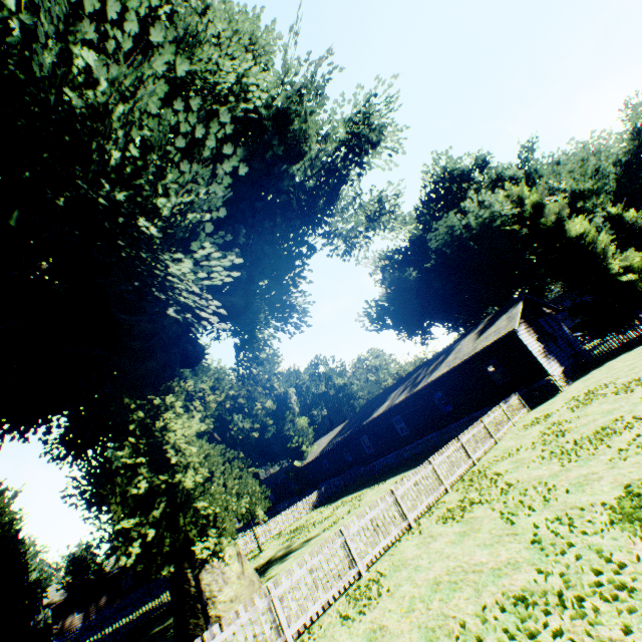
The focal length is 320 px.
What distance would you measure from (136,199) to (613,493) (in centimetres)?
1483

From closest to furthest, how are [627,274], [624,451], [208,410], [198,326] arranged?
[624,451] → [198,326] → [627,274] → [208,410]

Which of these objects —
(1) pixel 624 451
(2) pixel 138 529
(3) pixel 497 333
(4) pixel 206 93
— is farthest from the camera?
(3) pixel 497 333

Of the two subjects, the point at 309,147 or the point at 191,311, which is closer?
the point at 191,311

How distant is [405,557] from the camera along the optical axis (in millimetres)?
8586

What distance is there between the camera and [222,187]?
10.7 metres

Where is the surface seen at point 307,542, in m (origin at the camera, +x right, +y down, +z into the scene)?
(-0.76, 12.45, 18.06)

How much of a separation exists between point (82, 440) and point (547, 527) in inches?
1022

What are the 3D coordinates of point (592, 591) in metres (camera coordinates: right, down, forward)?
(3.56, 3.54, 4.21)

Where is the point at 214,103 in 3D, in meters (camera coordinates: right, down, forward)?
(-5.24, -10.66, 15.76)

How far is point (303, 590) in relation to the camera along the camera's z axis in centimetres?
804

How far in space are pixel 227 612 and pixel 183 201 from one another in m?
14.0

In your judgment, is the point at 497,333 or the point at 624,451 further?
the point at 497,333

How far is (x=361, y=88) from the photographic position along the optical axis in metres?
21.0

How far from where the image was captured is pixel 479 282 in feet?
118

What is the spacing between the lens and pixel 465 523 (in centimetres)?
858

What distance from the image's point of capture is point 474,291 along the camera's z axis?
37.1m

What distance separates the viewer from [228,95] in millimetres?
15883

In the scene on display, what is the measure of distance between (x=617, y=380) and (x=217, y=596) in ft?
60.9

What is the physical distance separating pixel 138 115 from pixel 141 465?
32.8 ft

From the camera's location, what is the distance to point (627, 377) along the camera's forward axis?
14070 mm

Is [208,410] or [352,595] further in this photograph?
[208,410]

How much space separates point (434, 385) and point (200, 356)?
58.3 ft
